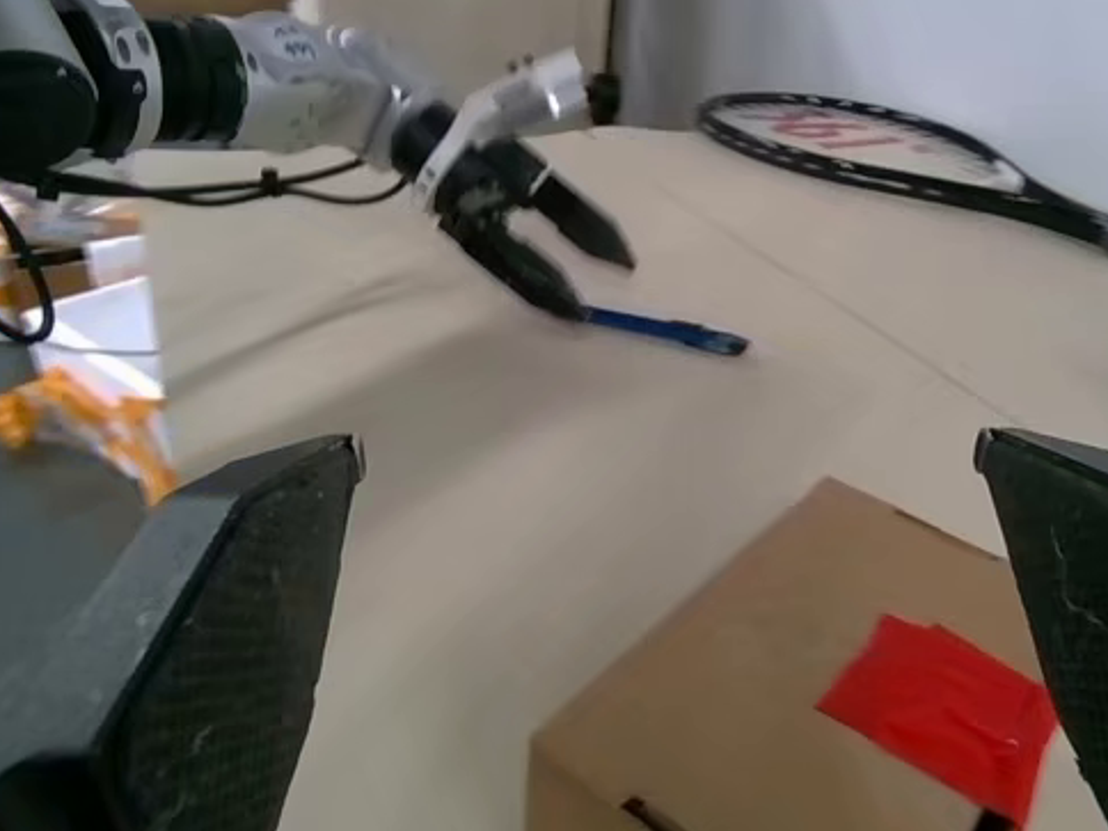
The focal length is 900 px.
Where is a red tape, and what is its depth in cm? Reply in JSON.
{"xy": [926, 694], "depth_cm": 20.9}
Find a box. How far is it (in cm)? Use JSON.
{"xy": [706, 809], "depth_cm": 18.3}
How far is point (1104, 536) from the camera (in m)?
0.078
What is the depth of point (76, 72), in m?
0.320
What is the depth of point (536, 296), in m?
0.464
